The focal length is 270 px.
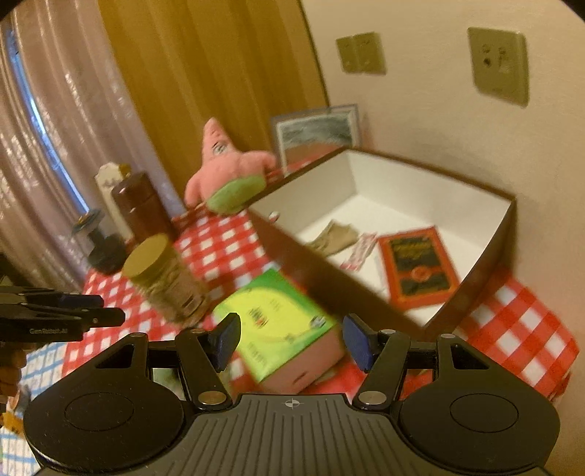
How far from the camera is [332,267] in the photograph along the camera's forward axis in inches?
11.00

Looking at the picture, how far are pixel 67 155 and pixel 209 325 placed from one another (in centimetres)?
157.9

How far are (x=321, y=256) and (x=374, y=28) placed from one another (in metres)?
0.44

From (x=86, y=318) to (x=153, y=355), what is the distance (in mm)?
185

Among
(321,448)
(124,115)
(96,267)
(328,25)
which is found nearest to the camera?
(321,448)

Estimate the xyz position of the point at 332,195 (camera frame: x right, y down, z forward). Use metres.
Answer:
(0.084, -0.116, 0.544)

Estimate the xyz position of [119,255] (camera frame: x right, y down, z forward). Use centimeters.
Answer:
(-45.9, 0.7, 62.9)

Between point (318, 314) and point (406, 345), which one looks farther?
point (318, 314)

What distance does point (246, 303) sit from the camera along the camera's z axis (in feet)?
1.05

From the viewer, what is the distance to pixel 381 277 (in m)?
0.40

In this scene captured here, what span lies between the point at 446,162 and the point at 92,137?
1.68m

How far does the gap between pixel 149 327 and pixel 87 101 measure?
1437 mm

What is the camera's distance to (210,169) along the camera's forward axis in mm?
606

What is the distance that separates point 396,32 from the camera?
321 millimetres

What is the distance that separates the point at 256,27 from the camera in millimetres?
530

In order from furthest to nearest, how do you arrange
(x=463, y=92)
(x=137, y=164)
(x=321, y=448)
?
(x=137, y=164) > (x=463, y=92) > (x=321, y=448)

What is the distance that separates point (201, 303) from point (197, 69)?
0.57 meters

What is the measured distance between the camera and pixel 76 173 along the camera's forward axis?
123.8 centimetres

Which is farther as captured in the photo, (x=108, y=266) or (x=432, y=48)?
(x=108, y=266)

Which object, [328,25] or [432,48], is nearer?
[432,48]

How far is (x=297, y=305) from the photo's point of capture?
0.30 meters

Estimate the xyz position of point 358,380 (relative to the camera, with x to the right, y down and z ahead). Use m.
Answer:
(0.079, 0.150, 0.293)

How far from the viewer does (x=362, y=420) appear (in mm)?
49
